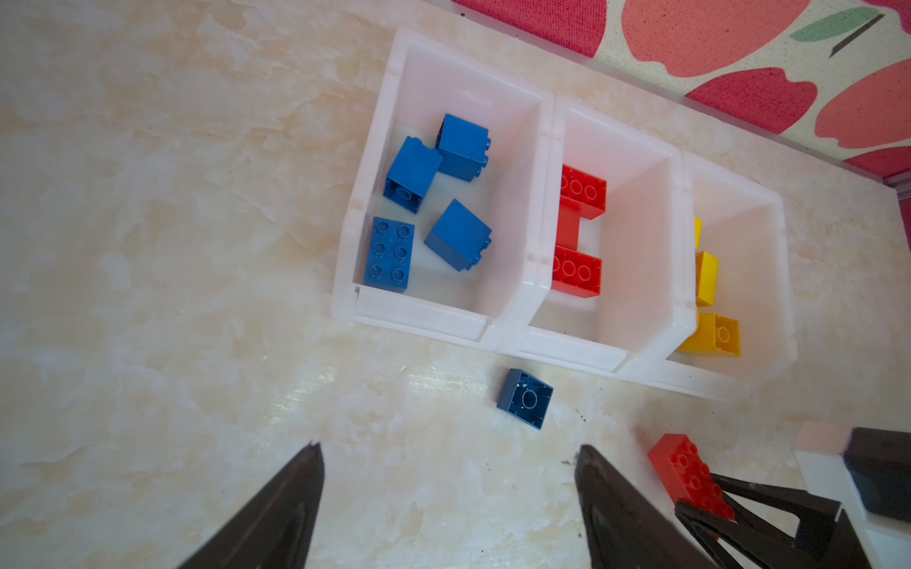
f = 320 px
[request] Okay so which is closer to the fingers, the blue brick at (387, 267) or the blue square lego at (413, 170)?
[reply] the blue brick
